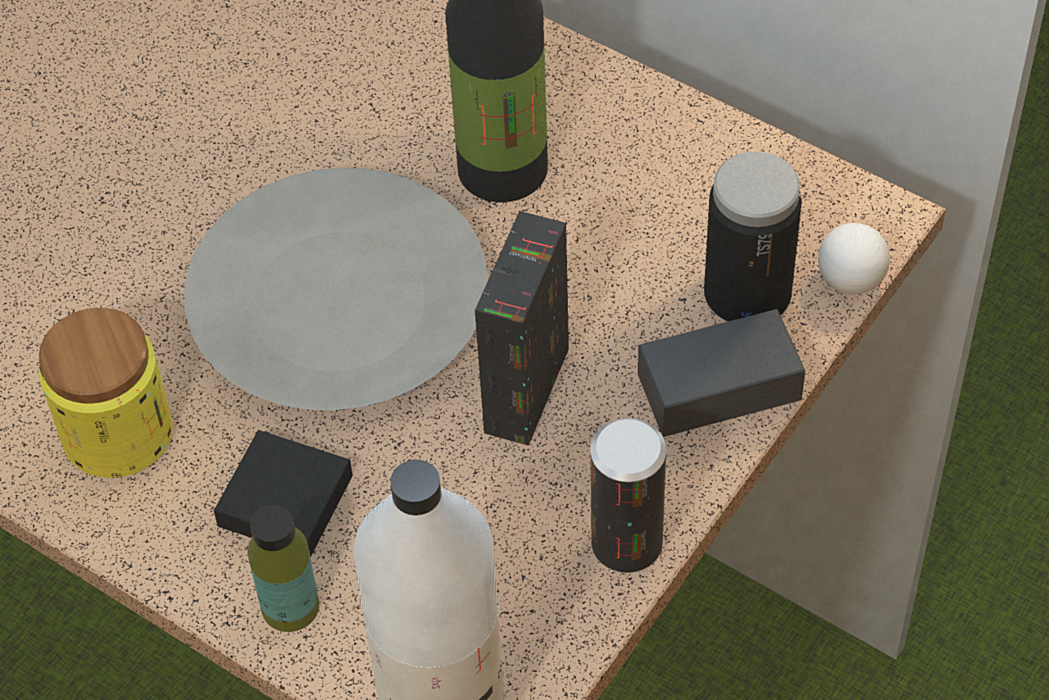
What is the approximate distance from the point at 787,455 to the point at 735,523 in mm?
199

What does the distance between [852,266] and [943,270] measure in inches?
12.81

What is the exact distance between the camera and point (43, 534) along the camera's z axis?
175.3 cm

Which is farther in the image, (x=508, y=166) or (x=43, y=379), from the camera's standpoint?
(x=508, y=166)

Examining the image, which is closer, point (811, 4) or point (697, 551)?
point (697, 551)

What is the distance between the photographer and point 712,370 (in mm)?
1772

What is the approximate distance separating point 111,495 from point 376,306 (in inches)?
10.27

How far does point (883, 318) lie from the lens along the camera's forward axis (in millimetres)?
2229

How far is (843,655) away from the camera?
2695mm

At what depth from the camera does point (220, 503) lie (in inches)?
68.31

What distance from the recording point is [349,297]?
1.870 m

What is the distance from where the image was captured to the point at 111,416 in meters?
1.709

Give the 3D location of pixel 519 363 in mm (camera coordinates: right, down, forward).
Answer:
(-4, 10, 1699)

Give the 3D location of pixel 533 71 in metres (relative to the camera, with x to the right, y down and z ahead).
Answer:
(0.007, -0.217, 1.817)

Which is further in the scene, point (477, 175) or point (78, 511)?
point (477, 175)

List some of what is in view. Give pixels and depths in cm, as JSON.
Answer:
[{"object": "block", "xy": [720, 372], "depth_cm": 177.0}, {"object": "can", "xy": [627, 494], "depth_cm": 162.6}]

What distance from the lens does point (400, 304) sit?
6.115 feet

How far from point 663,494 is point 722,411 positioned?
144mm
